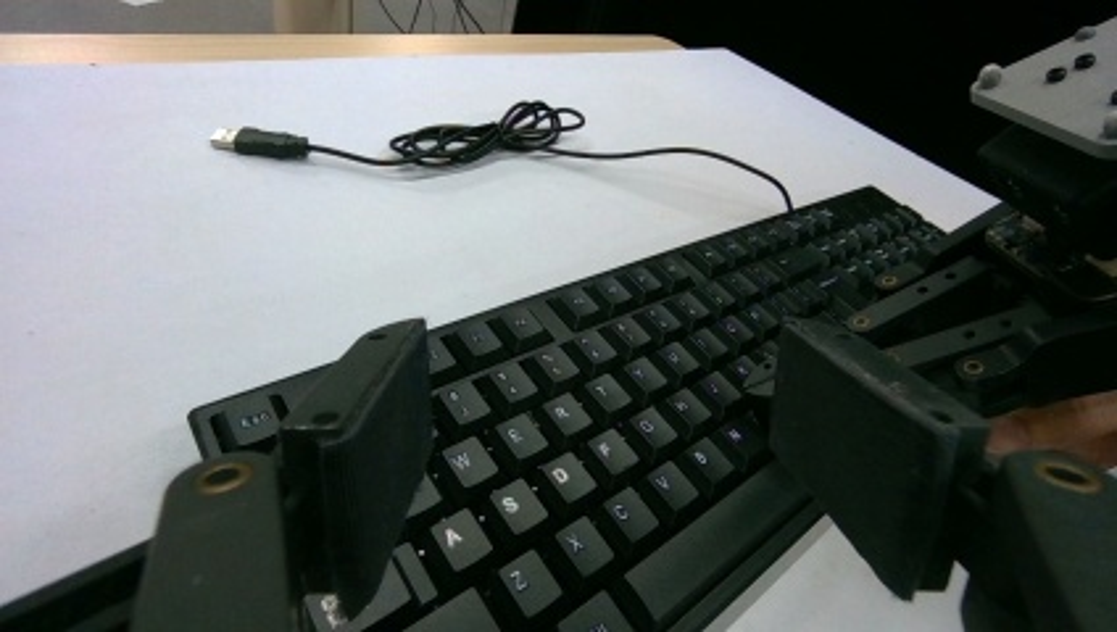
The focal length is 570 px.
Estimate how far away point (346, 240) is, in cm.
25.2
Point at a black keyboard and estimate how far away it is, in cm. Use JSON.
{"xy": [609, 506], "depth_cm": 17.2}
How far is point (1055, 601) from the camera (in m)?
0.049
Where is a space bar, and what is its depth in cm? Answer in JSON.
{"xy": [696, 559], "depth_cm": 16.8}
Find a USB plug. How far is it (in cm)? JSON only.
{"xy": [248, 140], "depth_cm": 27.9}
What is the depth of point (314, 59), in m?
0.379
